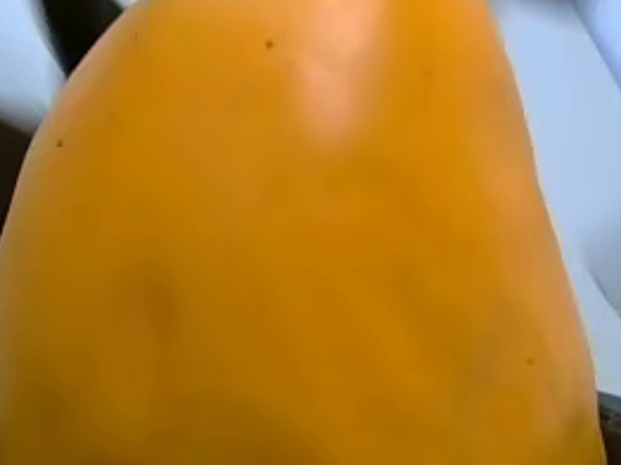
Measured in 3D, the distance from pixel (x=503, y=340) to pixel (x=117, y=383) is 0.028 m.
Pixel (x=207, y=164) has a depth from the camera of 0.069 m.
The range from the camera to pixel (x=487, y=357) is 0.069 m.
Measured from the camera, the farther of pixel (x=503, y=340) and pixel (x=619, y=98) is pixel (x=619, y=98).
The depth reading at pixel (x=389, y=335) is 0.066 m.
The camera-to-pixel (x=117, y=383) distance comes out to 0.066 m.
